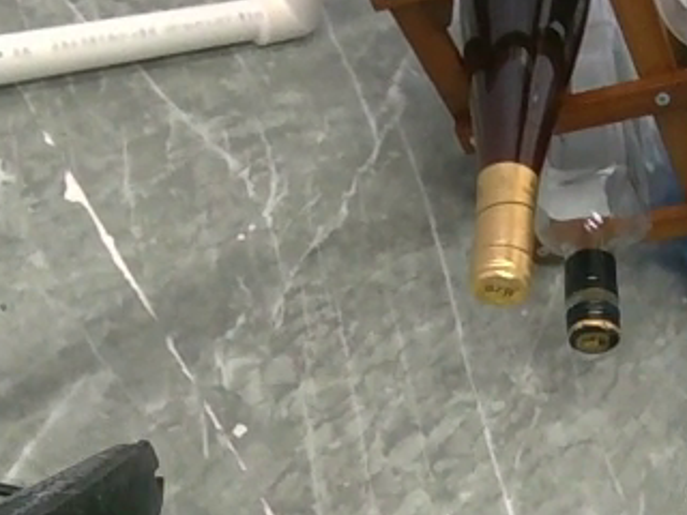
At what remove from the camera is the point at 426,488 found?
485 millimetres

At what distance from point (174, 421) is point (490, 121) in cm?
21.4

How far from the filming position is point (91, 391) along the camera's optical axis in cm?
46.6

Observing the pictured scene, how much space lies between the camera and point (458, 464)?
1.637ft

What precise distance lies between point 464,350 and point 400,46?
9.99 inches

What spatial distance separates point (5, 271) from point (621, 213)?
331 mm

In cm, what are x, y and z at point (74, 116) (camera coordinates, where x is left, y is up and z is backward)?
(15.0, 7.8, -56.1)

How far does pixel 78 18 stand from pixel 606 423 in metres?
0.407

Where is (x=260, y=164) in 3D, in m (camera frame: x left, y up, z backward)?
(0.048, 0.055, -0.583)

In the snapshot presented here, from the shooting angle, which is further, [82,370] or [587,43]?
[587,43]

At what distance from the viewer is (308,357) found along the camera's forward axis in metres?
0.513

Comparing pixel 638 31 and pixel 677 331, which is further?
pixel 677 331

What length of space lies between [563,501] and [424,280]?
0.517 feet

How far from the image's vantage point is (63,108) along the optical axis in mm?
563

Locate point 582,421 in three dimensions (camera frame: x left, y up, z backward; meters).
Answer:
(-0.145, -0.099, -0.541)

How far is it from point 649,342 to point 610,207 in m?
0.124

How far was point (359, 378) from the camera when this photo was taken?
513mm

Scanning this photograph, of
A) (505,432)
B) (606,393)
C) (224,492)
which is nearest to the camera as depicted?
(224,492)

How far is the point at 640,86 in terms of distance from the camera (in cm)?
48.6

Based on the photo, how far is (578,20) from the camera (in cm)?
49.2

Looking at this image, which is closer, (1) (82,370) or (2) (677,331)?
(1) (82,370)

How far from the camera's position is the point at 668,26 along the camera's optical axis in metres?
0.455

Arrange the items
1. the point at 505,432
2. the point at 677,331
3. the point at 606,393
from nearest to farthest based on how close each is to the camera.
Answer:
the point at 505,432
the point at 606,393
the point at 677,331
